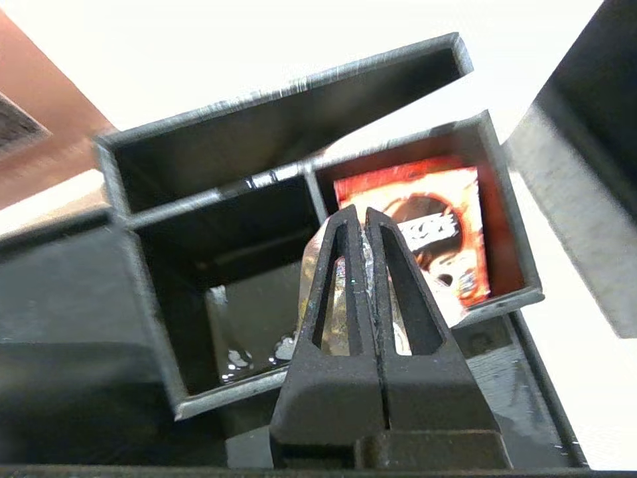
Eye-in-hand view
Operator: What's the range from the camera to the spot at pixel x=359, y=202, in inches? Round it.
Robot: 8
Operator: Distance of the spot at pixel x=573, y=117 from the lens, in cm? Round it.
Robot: 25
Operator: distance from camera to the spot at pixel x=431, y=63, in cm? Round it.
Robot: 19
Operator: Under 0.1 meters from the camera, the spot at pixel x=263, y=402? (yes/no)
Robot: no
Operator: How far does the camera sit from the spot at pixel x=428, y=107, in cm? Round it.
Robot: 19
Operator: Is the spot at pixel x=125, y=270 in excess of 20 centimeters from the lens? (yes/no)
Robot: yes
